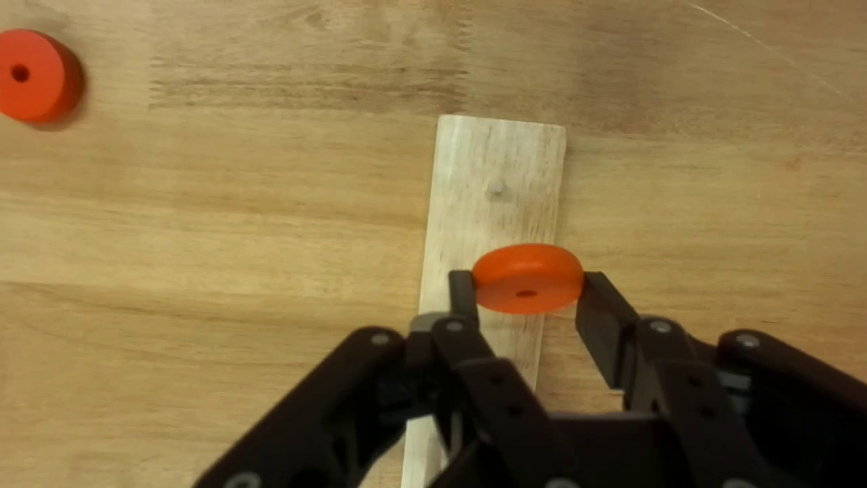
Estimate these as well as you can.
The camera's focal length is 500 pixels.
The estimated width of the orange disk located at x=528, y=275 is 35 millimeters.
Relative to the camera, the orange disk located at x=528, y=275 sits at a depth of 154 millimeters.
